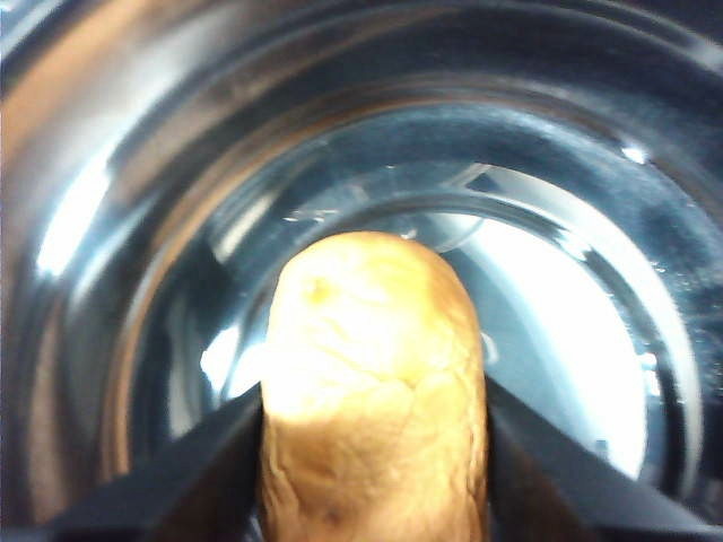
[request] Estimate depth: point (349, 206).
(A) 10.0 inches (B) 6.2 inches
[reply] (B)
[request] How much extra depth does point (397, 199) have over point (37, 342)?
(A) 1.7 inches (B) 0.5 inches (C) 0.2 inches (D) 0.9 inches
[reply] (A)
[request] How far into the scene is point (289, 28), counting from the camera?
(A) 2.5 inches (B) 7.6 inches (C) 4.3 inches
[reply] (C)
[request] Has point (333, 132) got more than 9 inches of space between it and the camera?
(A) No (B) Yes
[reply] (A)
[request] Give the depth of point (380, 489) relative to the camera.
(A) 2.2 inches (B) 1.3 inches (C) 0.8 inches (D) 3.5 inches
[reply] (D)
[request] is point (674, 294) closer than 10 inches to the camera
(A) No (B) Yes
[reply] (B)
